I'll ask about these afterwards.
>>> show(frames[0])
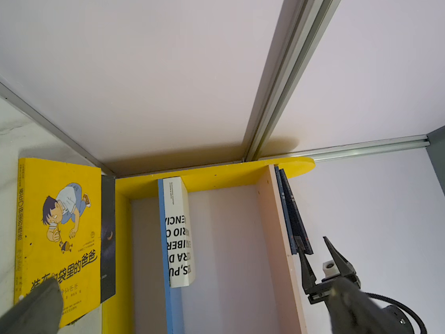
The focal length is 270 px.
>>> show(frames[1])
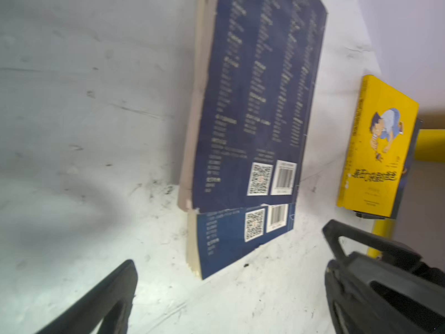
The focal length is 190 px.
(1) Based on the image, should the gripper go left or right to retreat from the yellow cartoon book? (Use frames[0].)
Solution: Right
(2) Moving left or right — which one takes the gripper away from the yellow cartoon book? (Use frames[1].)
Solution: Left
